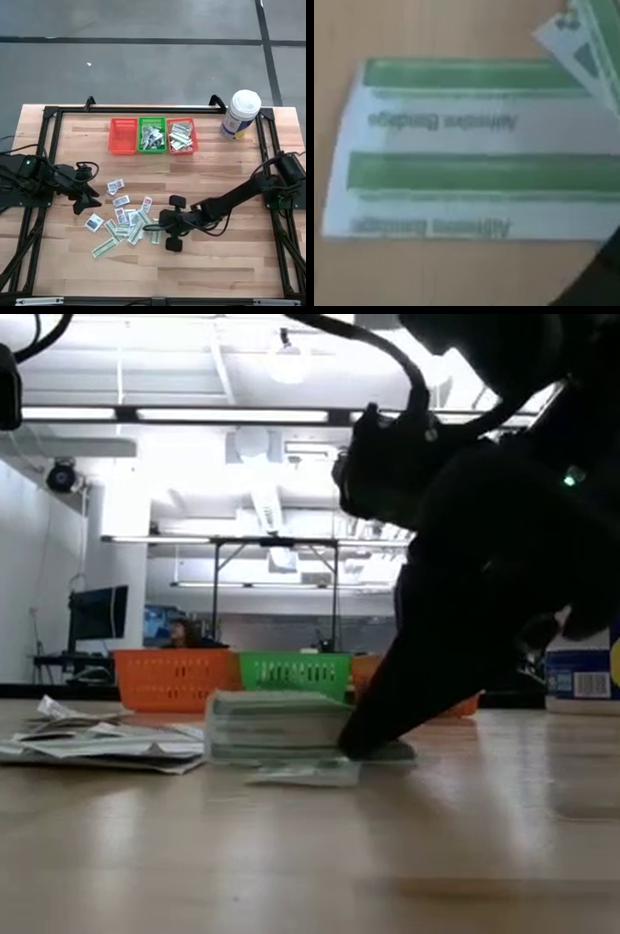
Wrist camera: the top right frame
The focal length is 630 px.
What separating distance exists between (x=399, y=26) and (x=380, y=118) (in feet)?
0.066

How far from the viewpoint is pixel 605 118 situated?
0.377 ft

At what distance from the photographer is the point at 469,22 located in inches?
5.10

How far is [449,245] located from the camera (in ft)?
0.390

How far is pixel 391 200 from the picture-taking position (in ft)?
0.406

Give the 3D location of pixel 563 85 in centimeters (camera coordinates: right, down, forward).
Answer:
(1.8, -1.3, 11.9)

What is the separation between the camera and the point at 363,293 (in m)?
0.121

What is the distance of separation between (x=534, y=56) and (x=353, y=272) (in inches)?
2.02

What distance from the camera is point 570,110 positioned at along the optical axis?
0.117m

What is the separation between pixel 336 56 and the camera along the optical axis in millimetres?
136

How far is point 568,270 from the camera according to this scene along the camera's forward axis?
111 mm

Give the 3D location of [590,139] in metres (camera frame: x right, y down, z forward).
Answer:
(0.023, -0.002, 0.115)

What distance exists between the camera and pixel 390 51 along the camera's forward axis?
0.133 m

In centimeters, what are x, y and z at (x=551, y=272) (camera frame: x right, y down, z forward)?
(1.5, 2.1, 11.2)

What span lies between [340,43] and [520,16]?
0.038 meters
